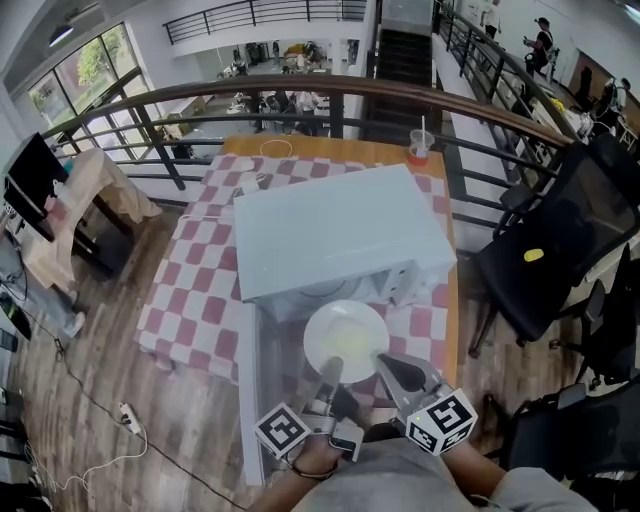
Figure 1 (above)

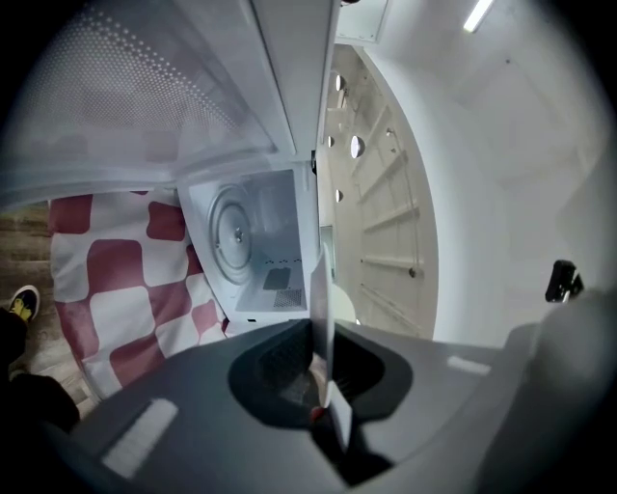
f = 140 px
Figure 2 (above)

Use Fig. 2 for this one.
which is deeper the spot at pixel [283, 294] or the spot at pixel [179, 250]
The spot at pixel [283, 294]
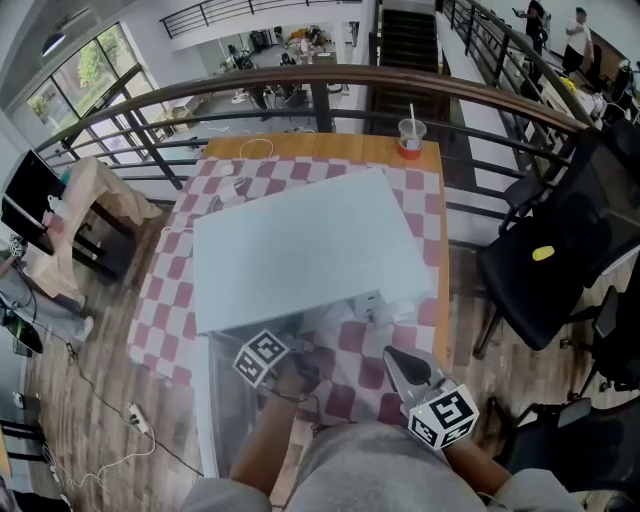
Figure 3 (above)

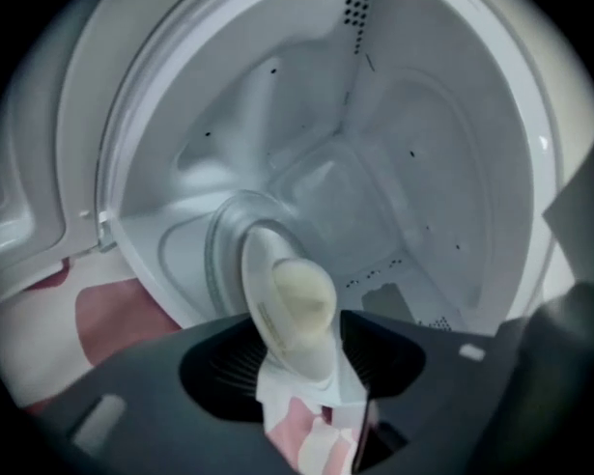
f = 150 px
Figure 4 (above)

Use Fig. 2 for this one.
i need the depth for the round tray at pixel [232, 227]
About 34.9 centimeters
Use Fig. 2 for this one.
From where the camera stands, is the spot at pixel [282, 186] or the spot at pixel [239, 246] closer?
The spot at pixel [239, 246]
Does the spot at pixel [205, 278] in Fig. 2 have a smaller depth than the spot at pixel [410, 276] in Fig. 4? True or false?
False
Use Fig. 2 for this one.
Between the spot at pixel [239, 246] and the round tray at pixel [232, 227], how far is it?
About 5.7 centimeters
